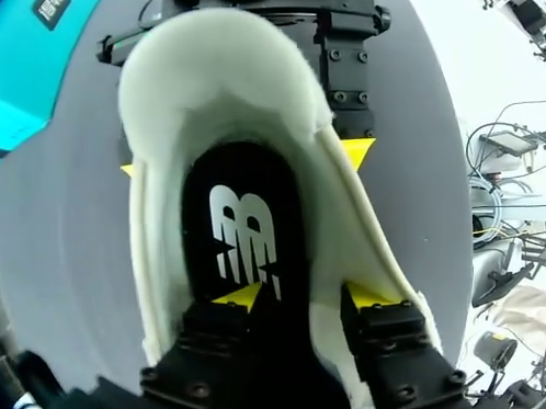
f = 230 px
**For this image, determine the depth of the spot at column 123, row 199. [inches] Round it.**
6 inches

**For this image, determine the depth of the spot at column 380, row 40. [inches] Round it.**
6 inches

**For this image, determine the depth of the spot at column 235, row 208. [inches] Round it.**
4 inches

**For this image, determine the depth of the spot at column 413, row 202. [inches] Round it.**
6 inches

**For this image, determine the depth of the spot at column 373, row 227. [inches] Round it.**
3 inches

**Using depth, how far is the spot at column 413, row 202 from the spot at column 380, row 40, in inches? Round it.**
6 inches

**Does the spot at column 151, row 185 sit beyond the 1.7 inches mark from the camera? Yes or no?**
yes

